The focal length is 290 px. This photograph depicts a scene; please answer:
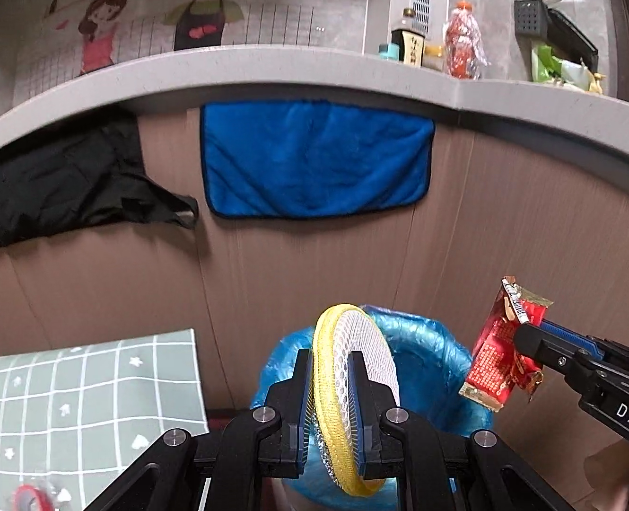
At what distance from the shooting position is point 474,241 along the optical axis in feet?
1.32

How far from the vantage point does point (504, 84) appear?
269 mm

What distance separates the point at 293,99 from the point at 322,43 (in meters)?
0.64

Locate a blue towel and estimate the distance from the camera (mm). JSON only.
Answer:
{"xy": [318, 158], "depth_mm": 394}

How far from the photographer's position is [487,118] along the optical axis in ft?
1.11

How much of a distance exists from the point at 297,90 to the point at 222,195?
7.01 inches

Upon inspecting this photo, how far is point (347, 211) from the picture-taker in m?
0.44

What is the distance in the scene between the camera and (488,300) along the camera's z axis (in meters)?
0.37

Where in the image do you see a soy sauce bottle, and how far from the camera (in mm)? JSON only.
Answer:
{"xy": [406, 38], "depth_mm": 563}

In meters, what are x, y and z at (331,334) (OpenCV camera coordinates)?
(0.007, 0.033, 0.117)

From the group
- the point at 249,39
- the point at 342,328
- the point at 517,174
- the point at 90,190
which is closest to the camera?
the point at 342,328

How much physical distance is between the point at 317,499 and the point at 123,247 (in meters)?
0.44

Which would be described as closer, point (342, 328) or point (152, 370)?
point (342, 328)

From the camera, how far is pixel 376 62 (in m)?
0.33

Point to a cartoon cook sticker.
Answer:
(199,7)

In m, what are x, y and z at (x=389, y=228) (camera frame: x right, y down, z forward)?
(0.127, -0.048, 0.485)

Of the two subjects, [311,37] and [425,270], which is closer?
[425,270]

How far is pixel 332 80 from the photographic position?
13.20 inches

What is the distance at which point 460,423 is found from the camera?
236 millimetres

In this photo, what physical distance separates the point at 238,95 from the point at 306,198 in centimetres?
17.8

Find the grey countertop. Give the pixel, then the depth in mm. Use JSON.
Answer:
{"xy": [279, 64], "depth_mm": 312}
